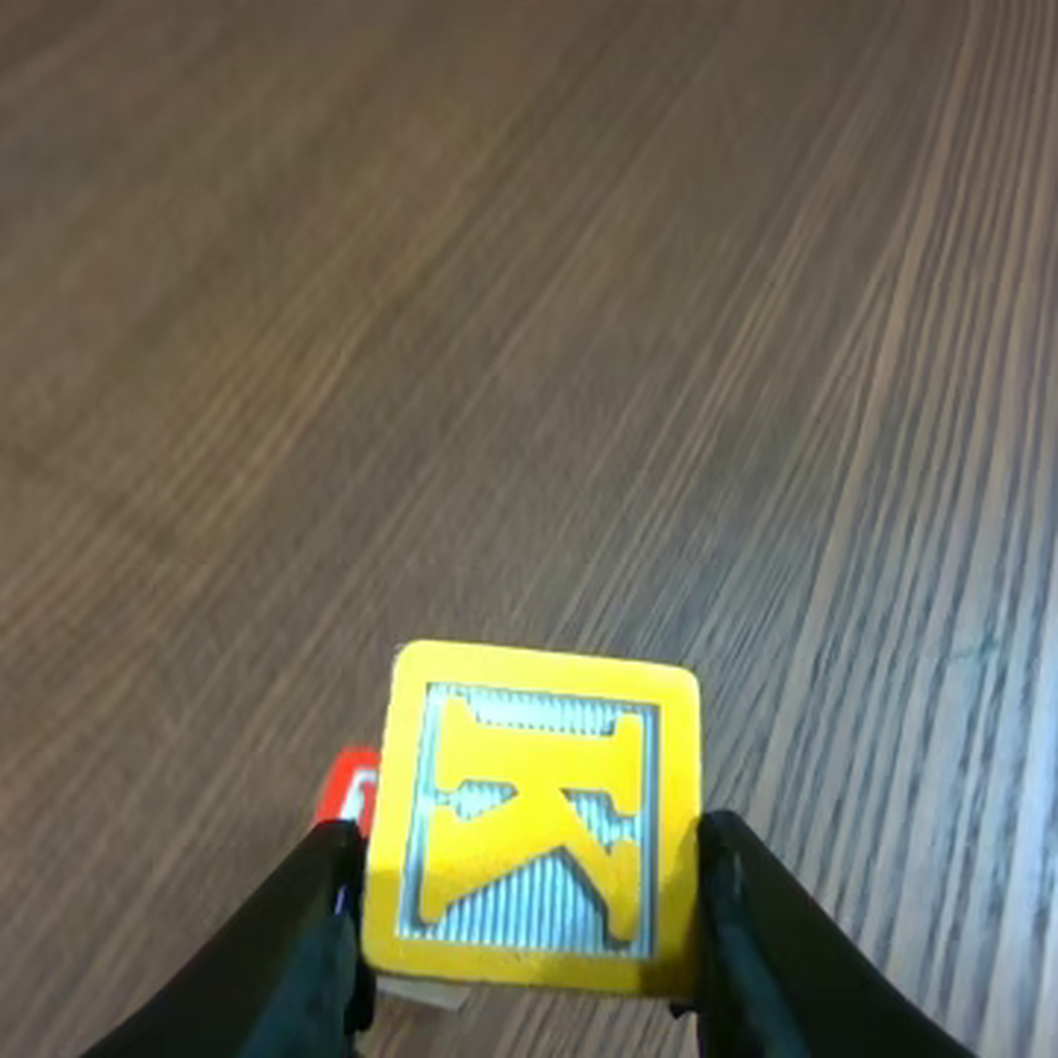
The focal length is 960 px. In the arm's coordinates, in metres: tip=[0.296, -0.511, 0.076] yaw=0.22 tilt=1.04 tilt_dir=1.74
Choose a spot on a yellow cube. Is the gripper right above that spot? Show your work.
Yellow cube: pixel (545, 809)
Going straight down, the gripper lands at: (520, 870)
Offset right in the picture ≈ 0.000 m
Offset up in the picture ≈ 0.002 m
Picture right, in the arm's axes = (cos(yaw), sin(yaw)) = (cos(0.22), sin(0.22)) = (0.976, 0.218)
Picture up, in the arm's axes = (-sin(yaw), cos(yaw)) = (-0.218, 0.976)
Move = offset right * picture right + offset up * picture up = 0.000 * (0.976, 0.218) + 0.002 * (-0.218, 0.976) = (0.000, 0.002) m
New position = tip + move = (0.296, -0.511) + (0.000, 0.002) = (0.296, -0.509) m
Distance to move = sqrt(0.000^2 + 0.002^2) = 0.002 m
Lined up (within 0.02 m)? 0.002 < 0.02, so yes
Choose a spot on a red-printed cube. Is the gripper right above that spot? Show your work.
Red-printed cube: pixel (348, 786)
Going straight down, the gripper lands at: (520, 870)
Offset right in the picture ≈ -0.023 m
Offset up in the picture ≈ 0.025 m
Picture right, in the arm's axes = (cos(yaw), sin(yaw)) = (cos(0.22), sin(0.22)) = (0.976, 0.218)
Picture up, in the arm's axes = (-sin(yaw), cos(yaw)) = (-0.218, 0.976)
Move = offset right * picture right + offset up * picture up = -0.023 * (0.976, 0.218) + 0.025 * (-0.218, 0.976) = (-0.028, 0.019) m
New position = tip + move = (0.296, -0.511) + (-0.028, 0.019) = (0.268, -0.492) m
Distance to move = sqrt((-0.028)^2 + 0.019^2) = 0.034 m
Lined up (within 0.02 m)? 0.034 >= 0.02, so no
